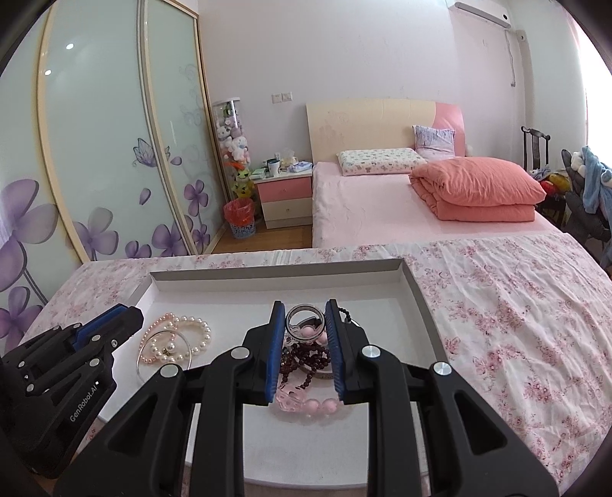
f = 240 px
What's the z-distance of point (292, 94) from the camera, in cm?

172.4 centimetres

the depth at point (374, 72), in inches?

61.6 inches

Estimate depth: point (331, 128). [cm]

180.9 centimetres

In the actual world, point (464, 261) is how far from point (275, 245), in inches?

62.8 inches

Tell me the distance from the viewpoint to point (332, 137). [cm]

184.4 centimetres

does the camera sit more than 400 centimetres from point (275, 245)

no

